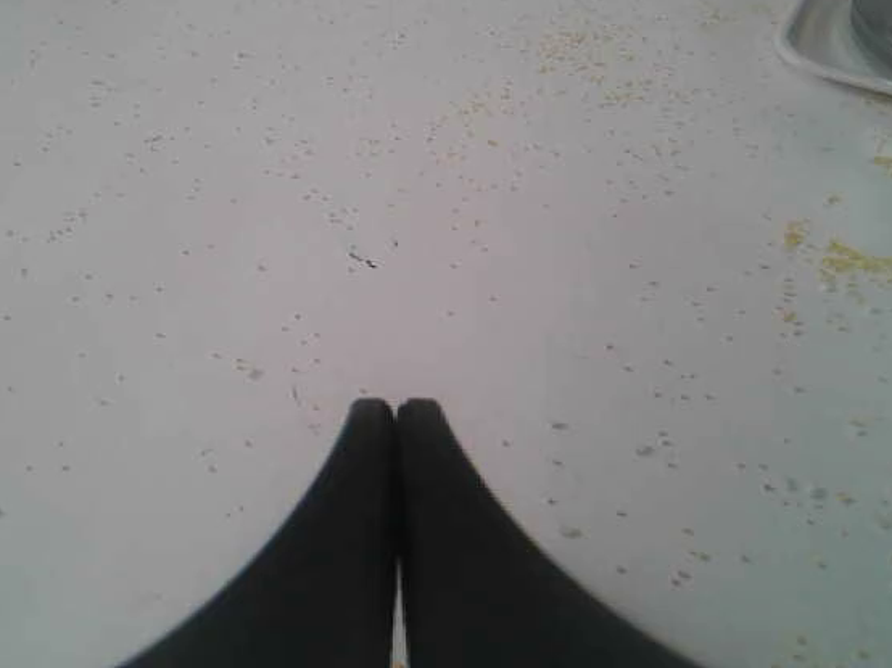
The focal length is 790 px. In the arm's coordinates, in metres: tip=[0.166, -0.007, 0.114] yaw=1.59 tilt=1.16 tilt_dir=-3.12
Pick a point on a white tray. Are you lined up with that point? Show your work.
White tray: at (820, 31)
Where the gripper would land, going straight down: below the picture
Error right in the picture ≈ 0.236 m
Error up in the picture ≈ 0.332 m
Picture right, in the arm's axes = (cos(yaw), sin(yaw)) = (cos(1.59), sin(1.59)) = (-0.019, 1.000)
Picture up, in the arm's axes = (-sin(yaw), cos(yaw)) = (-1.000, -0.019)
Move = error right × picture right + error up × picture up = 0.236 × (-0.019, 1.000) + 0.332 × (-1.000, -0.019) = (-0.336, 0.230) m
New position = tip + move = (0.166, -0.007) + (-0.336, 0.230) = (-0.170, 0.223) m
Length of the move = √((-0.336)² + 0.230²) = 0.407 m
Lined up (within 0.02 m)? 0.407 ≥ 0.02, so no
